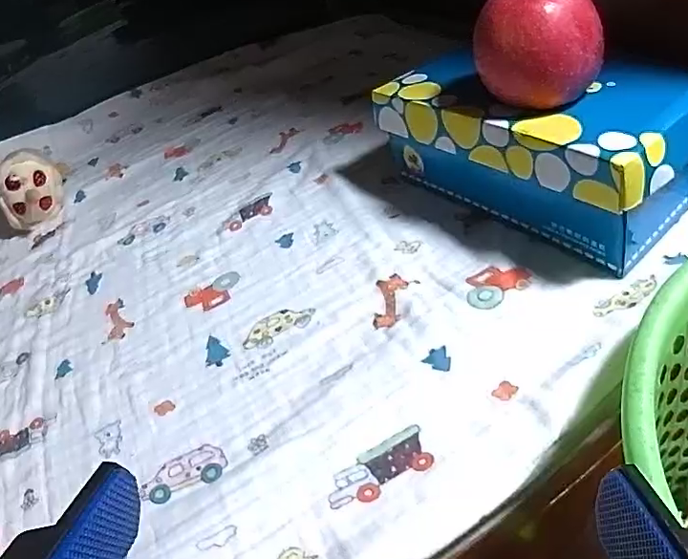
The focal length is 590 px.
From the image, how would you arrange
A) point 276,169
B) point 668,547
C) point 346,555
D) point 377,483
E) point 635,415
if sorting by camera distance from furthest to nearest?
1. point 276,169
2. point 377,483
3. point 346,555
4. point 635,415
5. point 668,547

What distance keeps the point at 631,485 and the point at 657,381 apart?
0.15 m

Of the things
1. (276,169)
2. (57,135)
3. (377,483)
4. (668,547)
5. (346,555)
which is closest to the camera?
(668,547)

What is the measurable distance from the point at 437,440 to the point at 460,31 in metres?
0.64

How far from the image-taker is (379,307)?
37.6 cm

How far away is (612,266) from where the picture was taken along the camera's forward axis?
0.34 metres

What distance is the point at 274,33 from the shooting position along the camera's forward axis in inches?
34.35

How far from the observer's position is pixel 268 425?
324 millimetres

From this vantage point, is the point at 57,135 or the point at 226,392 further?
the point at 57,135

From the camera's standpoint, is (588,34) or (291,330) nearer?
(588,34)

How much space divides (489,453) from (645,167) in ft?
0.58

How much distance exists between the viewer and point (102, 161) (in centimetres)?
69.0

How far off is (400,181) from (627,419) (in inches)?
12.43

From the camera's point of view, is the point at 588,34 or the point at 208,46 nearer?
the point at 588,34

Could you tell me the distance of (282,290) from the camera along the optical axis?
16.22 inches

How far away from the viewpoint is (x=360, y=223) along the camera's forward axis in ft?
1.48

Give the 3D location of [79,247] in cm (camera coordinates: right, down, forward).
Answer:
(-25.8, -3.4, 53.5)

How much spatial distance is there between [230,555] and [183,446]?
84 millimetres

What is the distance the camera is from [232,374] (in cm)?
36.2

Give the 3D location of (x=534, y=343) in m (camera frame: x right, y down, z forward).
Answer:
(0.106, 0.035, 0.315)

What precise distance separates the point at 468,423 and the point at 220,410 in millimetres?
147

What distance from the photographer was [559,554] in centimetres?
45.7

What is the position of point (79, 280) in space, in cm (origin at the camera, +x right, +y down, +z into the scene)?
(-23.6, -0.1, 48.9)
